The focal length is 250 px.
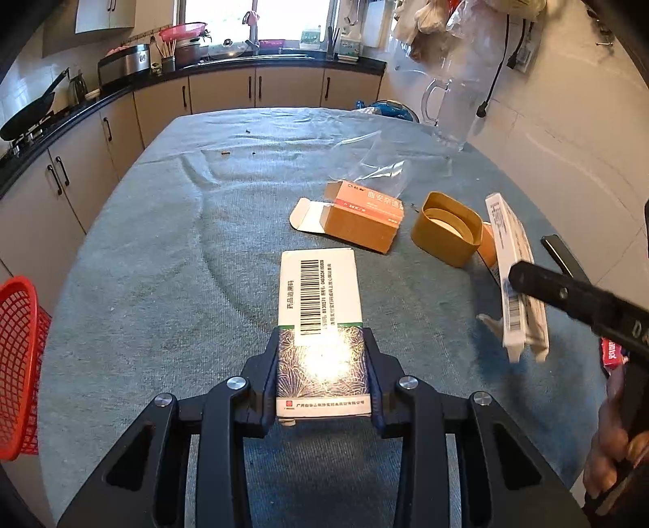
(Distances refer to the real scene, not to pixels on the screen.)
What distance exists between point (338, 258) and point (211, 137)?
13.26 inches

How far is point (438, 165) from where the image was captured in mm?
346

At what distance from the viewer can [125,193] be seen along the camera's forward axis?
0.696 feet

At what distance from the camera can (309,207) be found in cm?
22.1

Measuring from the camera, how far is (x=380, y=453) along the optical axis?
0.104 m

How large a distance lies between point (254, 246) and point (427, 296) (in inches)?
5.39

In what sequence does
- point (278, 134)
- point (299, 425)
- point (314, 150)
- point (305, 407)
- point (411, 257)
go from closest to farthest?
point (305, 407) → point (299, 425) → point (411, 257) → point (314, 150) → point (278, 134)

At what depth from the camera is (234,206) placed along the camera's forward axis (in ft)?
0.701

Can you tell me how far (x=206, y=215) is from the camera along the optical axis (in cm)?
20.1

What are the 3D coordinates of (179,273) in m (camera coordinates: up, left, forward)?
(-0.002, 0.104, 0.160)

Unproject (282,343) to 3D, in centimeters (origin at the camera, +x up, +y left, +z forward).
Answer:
(-2.8, 1.6, 9.3)

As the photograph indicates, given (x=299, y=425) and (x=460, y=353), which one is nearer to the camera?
(x=299, y=425)

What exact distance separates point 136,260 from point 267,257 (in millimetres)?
111

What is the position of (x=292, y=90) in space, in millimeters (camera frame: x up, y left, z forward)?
(978, 167, 1092)

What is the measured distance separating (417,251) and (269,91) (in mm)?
1336

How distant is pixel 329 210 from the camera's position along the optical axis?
193 millimetres

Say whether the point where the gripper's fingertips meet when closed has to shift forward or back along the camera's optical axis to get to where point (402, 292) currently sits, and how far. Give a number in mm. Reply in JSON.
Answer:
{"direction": "forward", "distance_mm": 46}

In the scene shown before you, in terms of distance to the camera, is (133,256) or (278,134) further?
(278,134)

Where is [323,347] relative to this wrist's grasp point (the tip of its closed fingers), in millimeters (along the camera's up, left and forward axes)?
(5, 0, -39)

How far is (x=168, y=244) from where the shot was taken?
0.175m

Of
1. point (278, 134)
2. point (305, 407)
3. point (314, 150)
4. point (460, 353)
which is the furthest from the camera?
point (278, 134)

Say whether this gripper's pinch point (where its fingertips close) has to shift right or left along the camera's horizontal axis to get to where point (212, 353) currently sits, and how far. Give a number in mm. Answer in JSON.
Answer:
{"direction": "left", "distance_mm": 64}

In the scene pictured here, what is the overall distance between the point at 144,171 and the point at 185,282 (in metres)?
0.212

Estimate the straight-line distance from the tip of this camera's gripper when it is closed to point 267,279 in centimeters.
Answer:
6.0

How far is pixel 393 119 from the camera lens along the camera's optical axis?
49.1 centimetres

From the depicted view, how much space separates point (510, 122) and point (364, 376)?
2.552 ft
